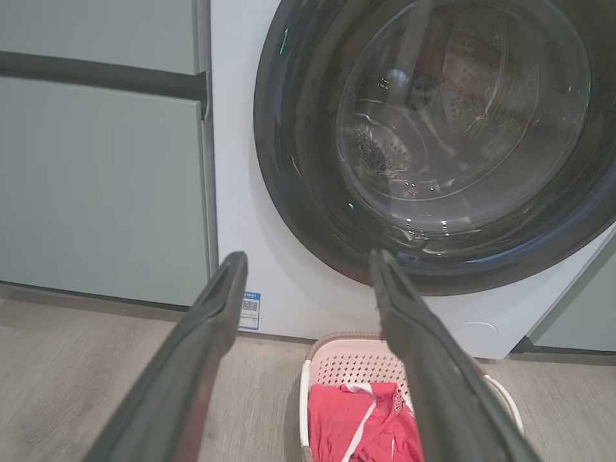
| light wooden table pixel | not in frame |
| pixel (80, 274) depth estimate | 59.0 centimeters |
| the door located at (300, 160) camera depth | 40.0 centimeters |
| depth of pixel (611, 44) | 30.1 centimeters |
